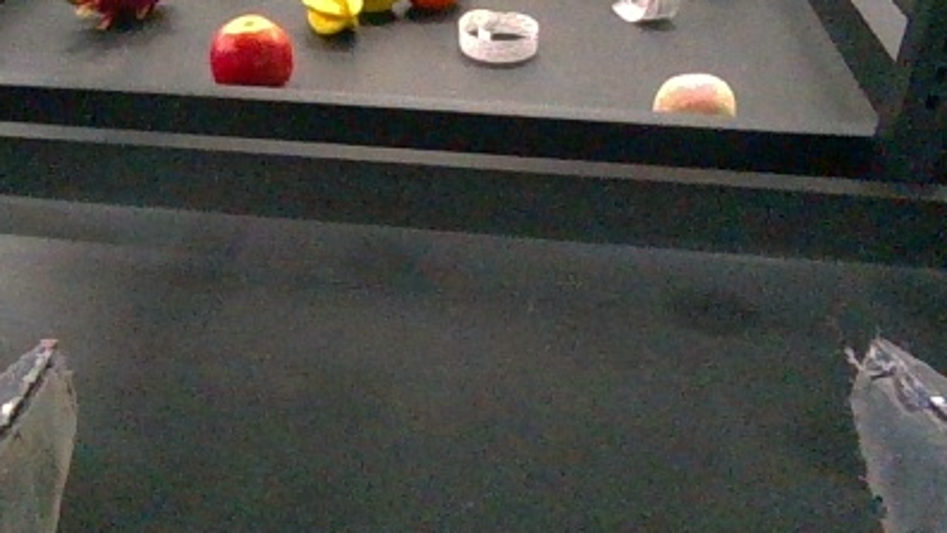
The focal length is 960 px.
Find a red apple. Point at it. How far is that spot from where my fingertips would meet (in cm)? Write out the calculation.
Where the fingertips would meet: at (439, 364), depth ≈ 10.0 cm
Red apple: at (249, 48), depth ≈ 106.2 cm
Ahead = object depth - fingertip depth = 106.2 - 10.0 = 96.2 cm
Right of the fingertips ≈ -13.5 cm
Down from the fingertips ≈ -13.5 cm
Distance = sqrt(ahead^2 + right^2 + down^2) = sqrt(96.2^2 + (-13.5)^2 + (-13.5)^2) = 98.1 cm
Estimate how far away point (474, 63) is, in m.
1.140
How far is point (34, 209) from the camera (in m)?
0.893
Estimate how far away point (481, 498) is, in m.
0.604
